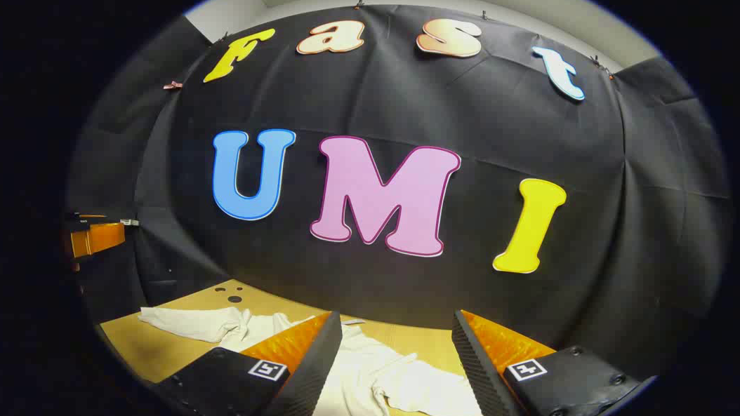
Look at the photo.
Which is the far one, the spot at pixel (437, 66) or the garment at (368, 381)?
The spot at pixel (437, 66)
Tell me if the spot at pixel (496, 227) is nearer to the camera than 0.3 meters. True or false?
False
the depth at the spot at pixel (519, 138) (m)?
About 0.473 meters
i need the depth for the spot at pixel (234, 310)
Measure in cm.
About 56.0 centimeters
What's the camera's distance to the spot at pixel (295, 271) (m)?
About 0.677 meters
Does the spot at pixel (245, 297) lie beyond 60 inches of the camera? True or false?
False
